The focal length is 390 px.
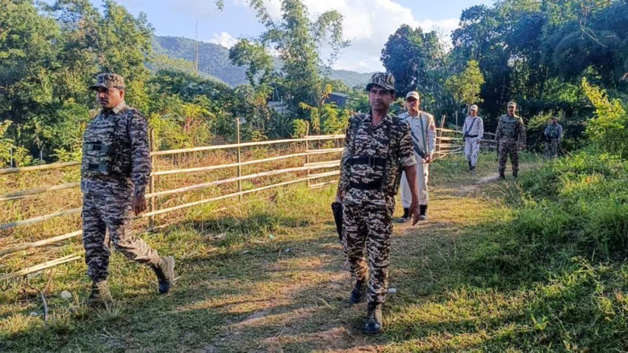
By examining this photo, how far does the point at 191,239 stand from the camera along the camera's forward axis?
4559 mm

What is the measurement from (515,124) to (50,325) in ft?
24.5

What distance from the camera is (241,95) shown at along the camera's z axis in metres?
22.5

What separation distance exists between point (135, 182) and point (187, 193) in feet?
9.87

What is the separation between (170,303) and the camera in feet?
10.1

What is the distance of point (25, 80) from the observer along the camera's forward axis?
69.3ft

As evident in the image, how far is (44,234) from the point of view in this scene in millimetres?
4176

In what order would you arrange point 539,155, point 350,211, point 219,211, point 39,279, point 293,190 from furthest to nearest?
point 539,155 > point 293,190 > point 219,211 > point 39,279 > point 350,211

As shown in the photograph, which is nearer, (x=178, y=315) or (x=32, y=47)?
(x=178, y=315)

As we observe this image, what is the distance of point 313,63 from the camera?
25.9 m

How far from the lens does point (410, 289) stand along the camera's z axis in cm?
312

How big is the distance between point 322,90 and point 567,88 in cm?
1487

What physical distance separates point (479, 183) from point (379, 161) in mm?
5833

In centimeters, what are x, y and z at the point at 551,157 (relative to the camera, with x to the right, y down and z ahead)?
(686, -56, 1139)

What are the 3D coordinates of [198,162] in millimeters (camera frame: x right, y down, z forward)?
(-2078, -253, 7066)

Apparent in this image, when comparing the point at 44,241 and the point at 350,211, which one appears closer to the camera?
the point at 350,211

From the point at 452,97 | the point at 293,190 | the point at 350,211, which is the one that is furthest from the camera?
the point at 452,97

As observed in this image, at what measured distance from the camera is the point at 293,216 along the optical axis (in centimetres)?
535

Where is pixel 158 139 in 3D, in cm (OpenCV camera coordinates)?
(-384, -92, 975)

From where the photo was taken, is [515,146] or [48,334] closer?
[48,334]

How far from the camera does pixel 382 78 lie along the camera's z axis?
2.49 m

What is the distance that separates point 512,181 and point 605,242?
4388mm

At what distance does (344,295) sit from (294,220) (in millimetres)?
2219
